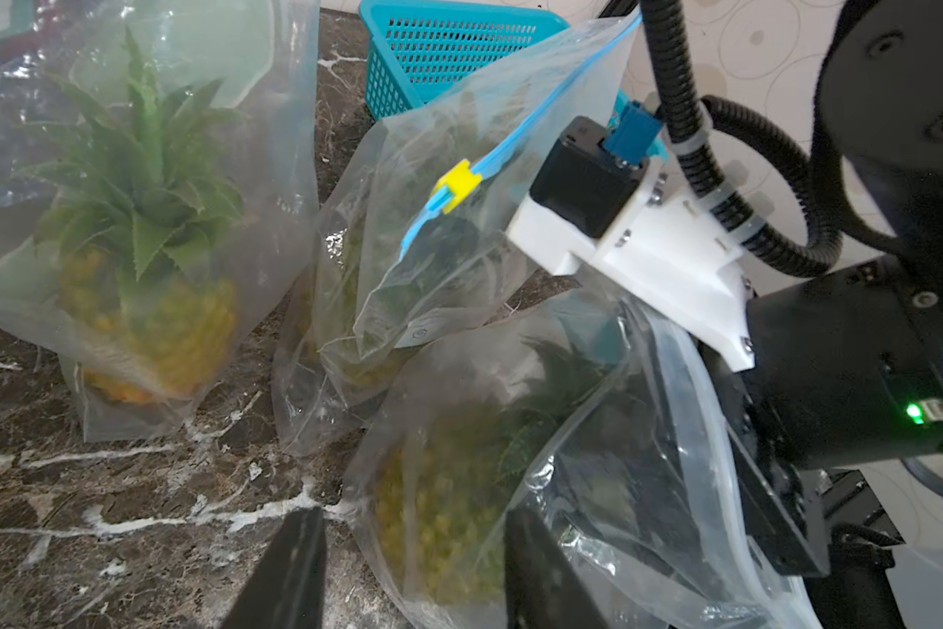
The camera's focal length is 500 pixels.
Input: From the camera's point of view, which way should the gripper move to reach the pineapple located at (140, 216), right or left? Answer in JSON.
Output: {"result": "left"}
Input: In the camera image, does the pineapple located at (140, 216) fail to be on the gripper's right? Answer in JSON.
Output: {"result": "yes"}
